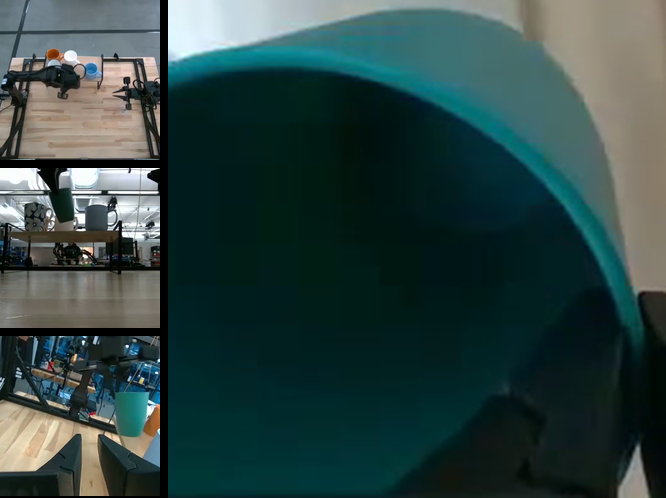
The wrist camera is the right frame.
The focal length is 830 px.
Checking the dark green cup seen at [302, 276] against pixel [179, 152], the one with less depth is pixel [179, 152].
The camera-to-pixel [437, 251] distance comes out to 7 inches.
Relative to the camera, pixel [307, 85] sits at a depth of 6 inches.
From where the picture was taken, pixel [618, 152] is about 14 inches away.
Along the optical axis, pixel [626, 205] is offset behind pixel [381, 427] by 9 inches.
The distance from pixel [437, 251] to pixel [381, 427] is 2 inches.
